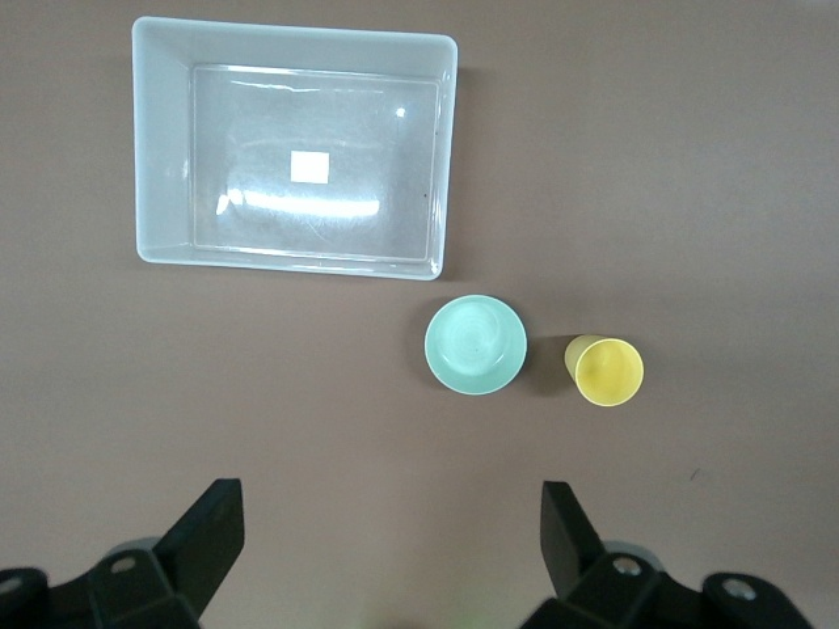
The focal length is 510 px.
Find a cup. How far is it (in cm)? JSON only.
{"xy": [604, 372], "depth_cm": 62.9}
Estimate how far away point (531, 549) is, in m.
0.69
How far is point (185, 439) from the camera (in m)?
0.66
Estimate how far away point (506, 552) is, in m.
0.69
